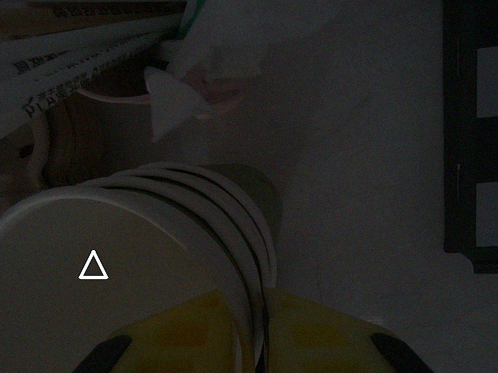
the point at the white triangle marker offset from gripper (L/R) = left by 6.6 cm
